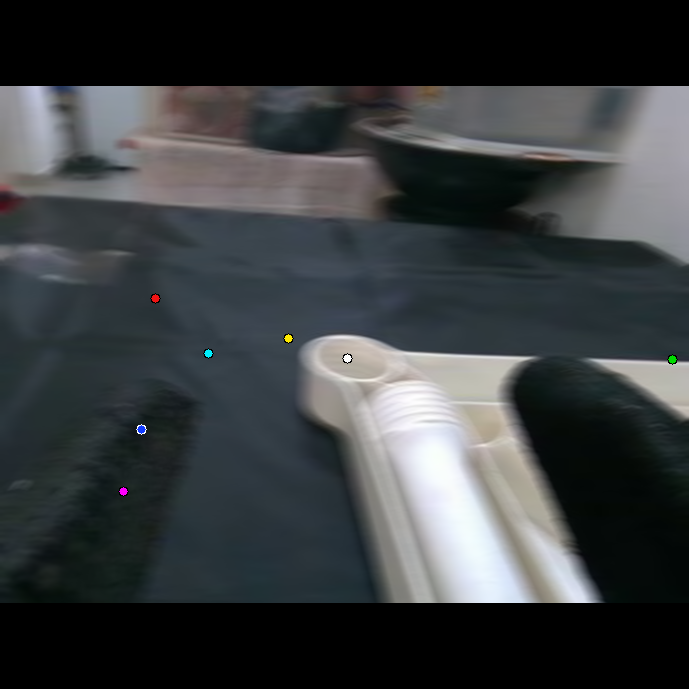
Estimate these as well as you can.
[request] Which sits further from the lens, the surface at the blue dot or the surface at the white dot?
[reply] The surface at the white dot
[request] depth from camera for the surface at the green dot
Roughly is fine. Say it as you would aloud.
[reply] Forty-four centimetres
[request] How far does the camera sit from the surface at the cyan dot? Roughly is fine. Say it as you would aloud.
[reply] Thirty-six centimetres
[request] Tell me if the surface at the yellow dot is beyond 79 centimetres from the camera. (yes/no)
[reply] No
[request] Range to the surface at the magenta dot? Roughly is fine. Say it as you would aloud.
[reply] Seven centimetres
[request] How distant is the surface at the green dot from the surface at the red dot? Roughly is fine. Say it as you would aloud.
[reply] Forty-one centimetres
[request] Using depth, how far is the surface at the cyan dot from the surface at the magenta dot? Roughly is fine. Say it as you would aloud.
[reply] Twenty-nine centimetres
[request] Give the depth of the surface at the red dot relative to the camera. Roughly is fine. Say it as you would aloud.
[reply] Forty-two centimetres
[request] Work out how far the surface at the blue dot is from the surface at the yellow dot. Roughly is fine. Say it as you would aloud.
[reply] Thirty-one centimetres
